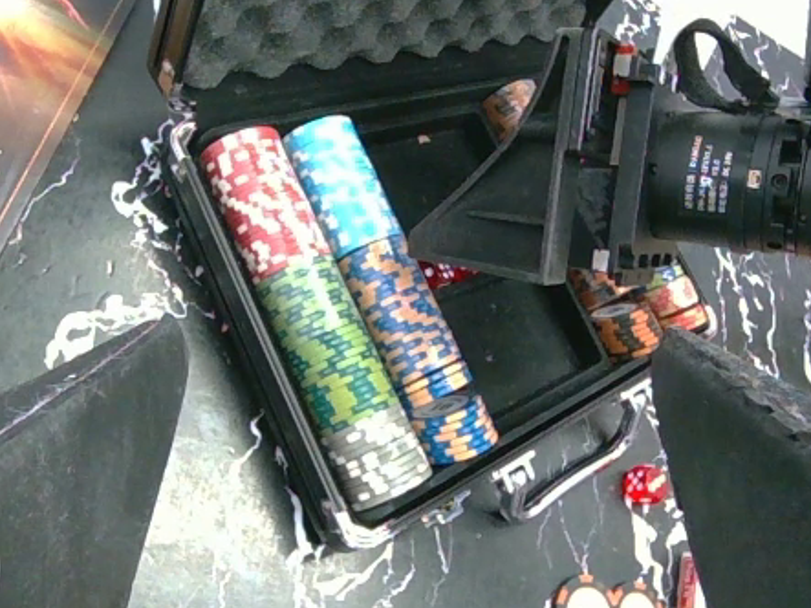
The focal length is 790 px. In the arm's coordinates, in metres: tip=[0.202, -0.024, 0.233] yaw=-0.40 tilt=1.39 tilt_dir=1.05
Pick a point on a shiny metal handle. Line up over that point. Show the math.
Shiny metal handle: at (528, 499)
Where the gripper would land: (127, 507)
Offset right in the picture ≈ 0.203 m
Offset up in the picture ≈ 0.021 m
Picture right, in the arm's axes = (cos(yaw), sin(yaw)) = (cos(-0.40), sin(-0.40)) = (0.921, -0.389)
Picture up, in the arm's axes = (-sin(yaw), cos(yaw)) = (0.389, 0.921)
Move = offset right × picture right + offset up × picture up = 0.203 × (0.921, -0.389) + 0.021 × (0.389, 0.921) = (0.195, -0.060) m
Goal = tip + move = (0.202, -0.024) + (0.195, -0.060) = (0.397, -0.084) m
Length of the move = √(0.195² + (-0.060)²) = 0.204 m
Lined up before the move (within 0.02 m)? 0.204 ≥ 0.02, so no
